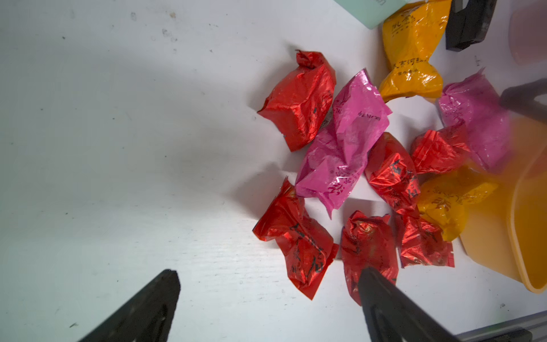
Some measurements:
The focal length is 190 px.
Which is farther out, the point at (304, 247) or the point at (255, 330)?
Answer: point at (255, 330)
For this image, is the camera closer to the red packet at pixel (295, 251) or not, when compared with the point at (298, 299)? (yes/no)
Answer: yes
Is the point at (157, 47) nearer the camera than the point at (299, 12) is? (yes/no)
Answer: yes
